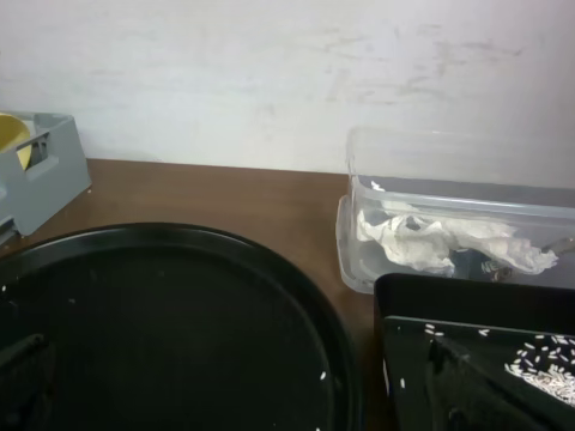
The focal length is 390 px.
Q1. What's the along-axis gap between the gripper tips and the black tray seen at <164, 329>? Tell me briefly.
A1. About 0.179 meters, forward only.

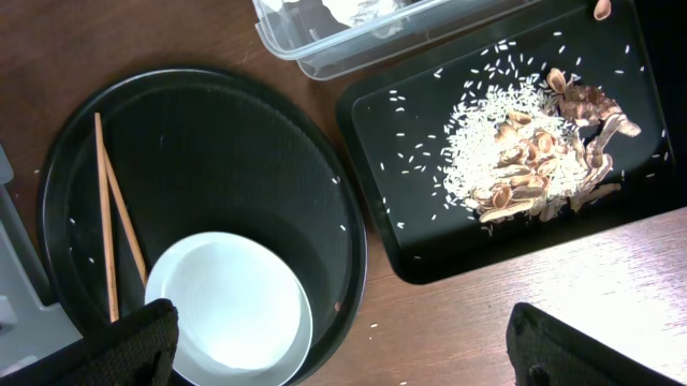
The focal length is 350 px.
Q2. What's the along-axis gap between the gripper tips and the black tray seen at <442, 247>? Tell me briefly.
A2. About 0.213 meters, forward only.

